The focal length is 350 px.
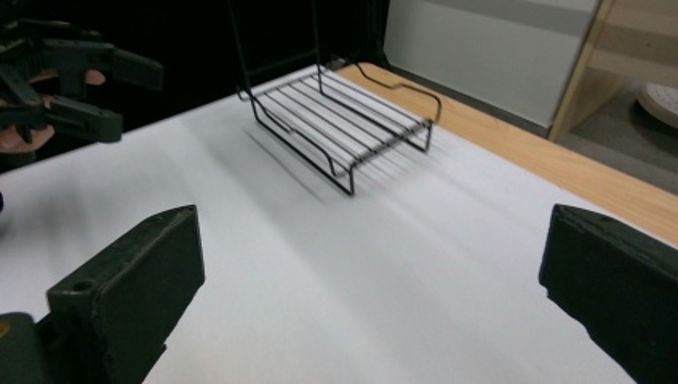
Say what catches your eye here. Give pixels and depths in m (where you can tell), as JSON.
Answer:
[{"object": "black wire rack", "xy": [344, 119]}, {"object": "white table", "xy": [360, 256], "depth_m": 0.285}]

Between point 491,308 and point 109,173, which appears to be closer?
point 491,308

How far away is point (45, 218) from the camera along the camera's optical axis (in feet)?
1.119

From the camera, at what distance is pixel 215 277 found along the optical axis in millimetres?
279

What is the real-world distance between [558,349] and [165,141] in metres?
0.447

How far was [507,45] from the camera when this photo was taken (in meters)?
1.317

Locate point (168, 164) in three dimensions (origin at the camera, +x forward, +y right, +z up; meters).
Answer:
(0.397, -0.195, 0.032)

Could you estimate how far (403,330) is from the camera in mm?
237

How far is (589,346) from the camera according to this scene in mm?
221

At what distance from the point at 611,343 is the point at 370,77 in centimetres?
54.1

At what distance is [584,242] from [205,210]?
31.9 centimetres

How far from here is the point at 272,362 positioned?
0.743ft

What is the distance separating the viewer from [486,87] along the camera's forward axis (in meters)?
1.472

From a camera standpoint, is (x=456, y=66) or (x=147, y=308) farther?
(x=456, y=66)

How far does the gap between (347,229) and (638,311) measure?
9.75 inches

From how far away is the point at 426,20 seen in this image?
1.546 m

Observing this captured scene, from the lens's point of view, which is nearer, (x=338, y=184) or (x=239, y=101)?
(x=338, y=184)

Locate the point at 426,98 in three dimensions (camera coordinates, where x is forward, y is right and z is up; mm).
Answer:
(507, 128, 136)
